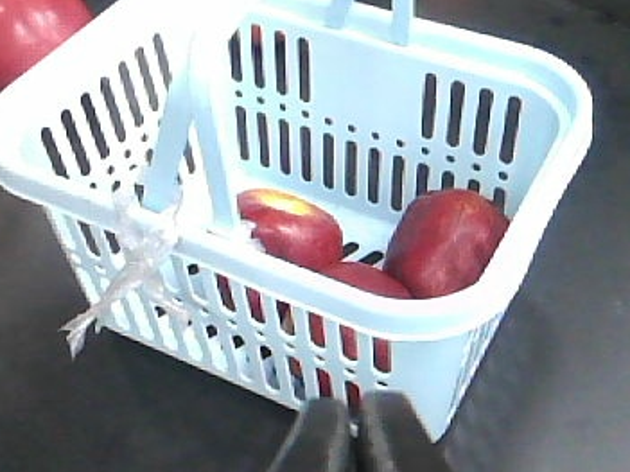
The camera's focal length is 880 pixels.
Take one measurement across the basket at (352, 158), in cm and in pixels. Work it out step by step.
Physical span ≈ 26.5 cm
Opposite edges: (128, 337), (504, 39)
Span in pixels = √((504 - 128)² + (337 - 39)²) = 480 px
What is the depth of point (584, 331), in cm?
52.5
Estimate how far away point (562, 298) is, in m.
0.542
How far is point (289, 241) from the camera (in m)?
0.465
